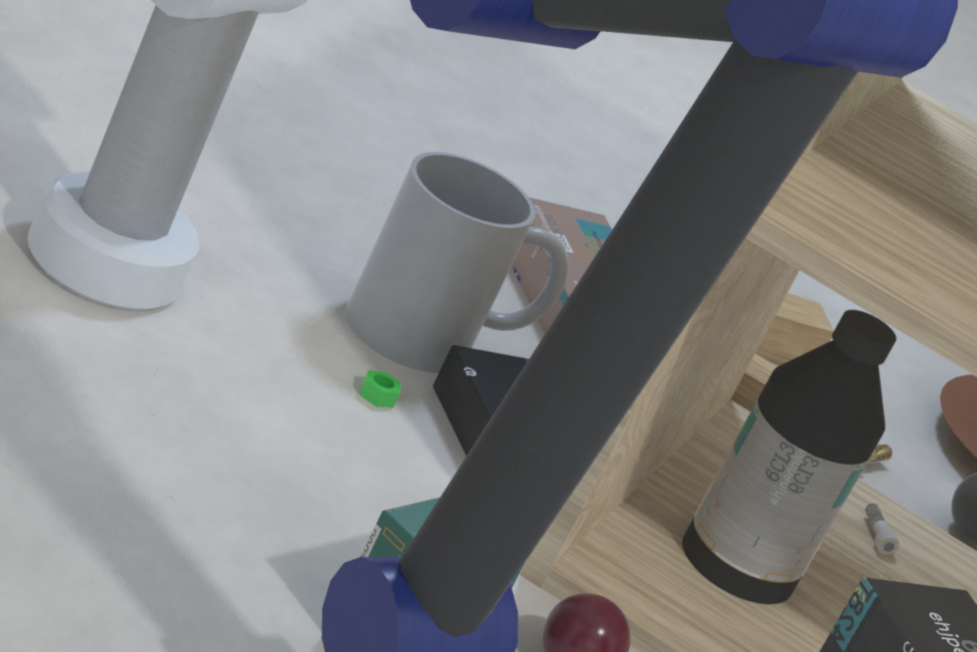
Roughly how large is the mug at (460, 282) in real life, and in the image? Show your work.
Real size ≈ 11.8 cm
Edge pixels: (421, 370), (508, 178)
Size in pixels = √((508 − 421)² + (370 − 178)²) = 211 px
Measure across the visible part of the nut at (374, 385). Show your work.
Real size ≈ 2.0 cm
Edge pixels: (363, 380), (397, 397)
Size in pixels = √((397 − 363)² + (397 − 380)²) = 38 px
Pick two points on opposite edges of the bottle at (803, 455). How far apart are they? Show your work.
Real size ≈ 6.4 cm
Edge pixels: (745, 423), (854, 484)
Size in pixels = √((854 − 745)² + (484 − 423)²) = 125 px
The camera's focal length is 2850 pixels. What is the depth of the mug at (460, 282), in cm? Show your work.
Distance = focal length × real size ÷ size in pixels = 2850 × 11.8 ÷ 211 = 159.4 cm
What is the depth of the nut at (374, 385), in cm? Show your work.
Distance = focal length × real size ÷ size in pixels = 2850 × 2.0 ÷ 38 = 150.0 cm
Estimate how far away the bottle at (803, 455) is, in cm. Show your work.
Distance = focal length × real size ÷ size in pixels = 2850 × 6.4 ÷ 125 = 145.9 cm
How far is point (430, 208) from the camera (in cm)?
153.5
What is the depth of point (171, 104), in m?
1.458
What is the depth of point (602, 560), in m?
1.461
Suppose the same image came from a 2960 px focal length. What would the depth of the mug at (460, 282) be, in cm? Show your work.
Distance = focal length × real size ÷ size in pixels = 2960 × 11.8 ÷ 211 = 165.5 cm
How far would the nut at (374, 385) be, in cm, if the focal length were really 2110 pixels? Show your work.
Distance = focal length × real size ÷ size in pixels = 2110 × 2.0 ÷ 38 = 111.1 cm
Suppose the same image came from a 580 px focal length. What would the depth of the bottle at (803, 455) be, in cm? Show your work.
Distance = focal length × real size ÷ size in pixels = 580 × 6.4 ÷ 125 = 29.7 cm
